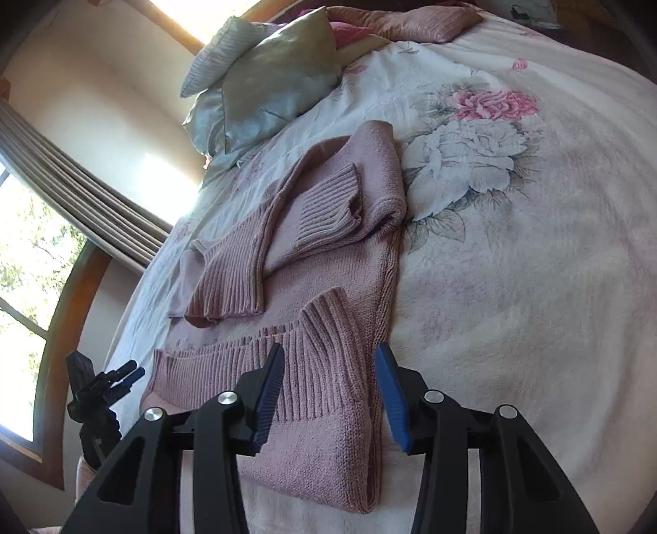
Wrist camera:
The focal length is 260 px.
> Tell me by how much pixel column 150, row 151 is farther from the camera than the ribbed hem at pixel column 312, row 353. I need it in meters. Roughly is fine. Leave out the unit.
1.23
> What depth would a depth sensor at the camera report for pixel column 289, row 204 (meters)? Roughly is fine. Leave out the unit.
0.31
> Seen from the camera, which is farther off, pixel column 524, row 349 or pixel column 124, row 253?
pixel column 124, row 253
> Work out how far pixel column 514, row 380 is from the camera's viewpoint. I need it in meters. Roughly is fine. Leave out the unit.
0.10
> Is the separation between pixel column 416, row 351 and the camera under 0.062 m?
no
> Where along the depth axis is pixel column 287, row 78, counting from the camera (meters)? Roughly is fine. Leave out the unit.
0.60
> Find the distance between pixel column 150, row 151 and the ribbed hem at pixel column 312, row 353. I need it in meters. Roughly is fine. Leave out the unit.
2.01
